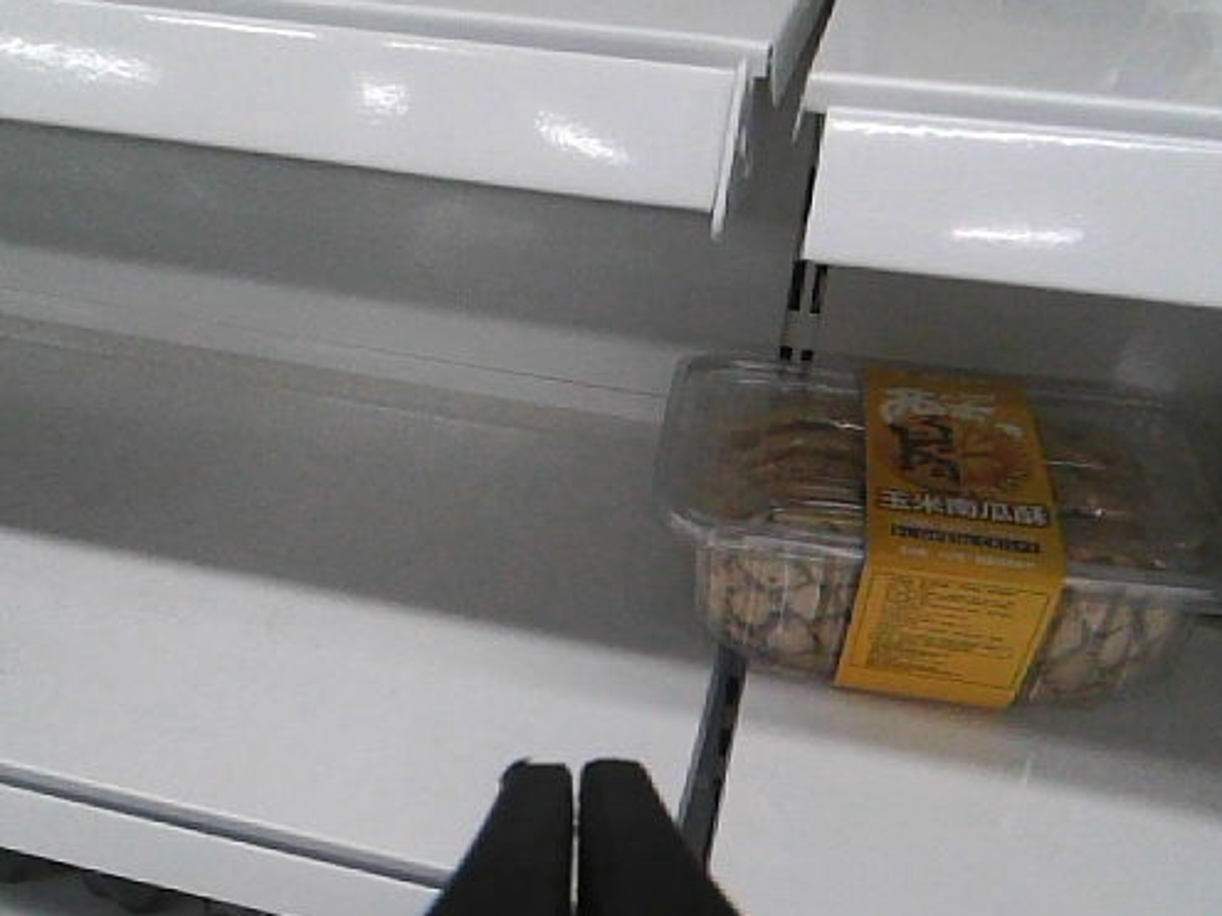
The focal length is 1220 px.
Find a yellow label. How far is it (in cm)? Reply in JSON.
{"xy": [964, 571], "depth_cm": 46.2}
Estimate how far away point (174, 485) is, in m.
0.66
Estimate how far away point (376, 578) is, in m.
0.59
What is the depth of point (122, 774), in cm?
48.7
